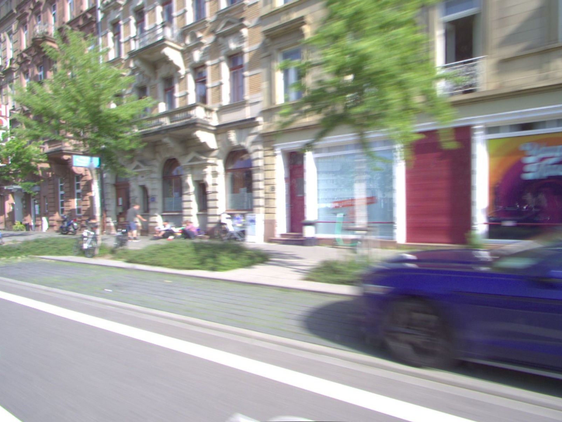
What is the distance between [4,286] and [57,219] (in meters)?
19.8

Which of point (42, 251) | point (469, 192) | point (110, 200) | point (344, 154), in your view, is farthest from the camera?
point (110, 200)

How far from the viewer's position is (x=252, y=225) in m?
14.1

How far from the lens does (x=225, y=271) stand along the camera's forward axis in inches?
324

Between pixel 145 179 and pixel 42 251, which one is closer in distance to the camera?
pixel 42 251

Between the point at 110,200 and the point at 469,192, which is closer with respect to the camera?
the point at 469,192

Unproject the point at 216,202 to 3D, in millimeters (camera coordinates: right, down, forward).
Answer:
(-2863, -381, 15786)

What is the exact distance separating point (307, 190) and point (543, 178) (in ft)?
24.0

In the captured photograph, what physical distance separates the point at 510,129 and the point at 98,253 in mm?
13495

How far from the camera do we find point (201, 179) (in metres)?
16.4

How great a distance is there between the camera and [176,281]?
7719 mm

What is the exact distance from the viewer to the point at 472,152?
9799mm

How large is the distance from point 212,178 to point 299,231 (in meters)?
4.84

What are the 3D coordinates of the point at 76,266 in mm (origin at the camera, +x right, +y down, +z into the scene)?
(-5904, 1551, 10396)

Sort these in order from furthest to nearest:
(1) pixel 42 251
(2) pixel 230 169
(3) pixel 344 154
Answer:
(2) pixel 230 169
(1) pixel 42 251
(3) pixel 344 154

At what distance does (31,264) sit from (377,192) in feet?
36.6

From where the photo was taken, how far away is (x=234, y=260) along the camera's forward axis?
342 inches

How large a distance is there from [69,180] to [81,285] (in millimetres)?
19237

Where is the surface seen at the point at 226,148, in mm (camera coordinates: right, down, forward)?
(-2393, -2628, 15421)

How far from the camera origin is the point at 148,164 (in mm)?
18714

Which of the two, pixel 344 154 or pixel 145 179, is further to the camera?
pixel 145 179

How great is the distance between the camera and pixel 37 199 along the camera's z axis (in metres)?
27.0

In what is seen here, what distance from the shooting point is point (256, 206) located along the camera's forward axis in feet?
47.3
